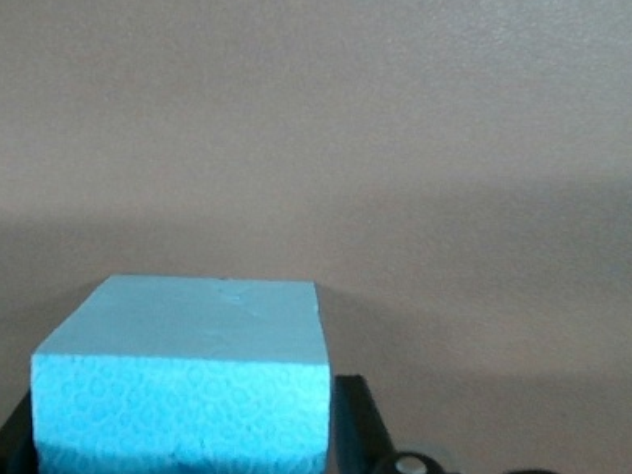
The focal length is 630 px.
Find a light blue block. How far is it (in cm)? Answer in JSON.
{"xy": [180, 392], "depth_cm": 11.9}
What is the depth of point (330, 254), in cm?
17.8
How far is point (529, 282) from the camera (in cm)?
17.5
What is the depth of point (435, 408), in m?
0.181
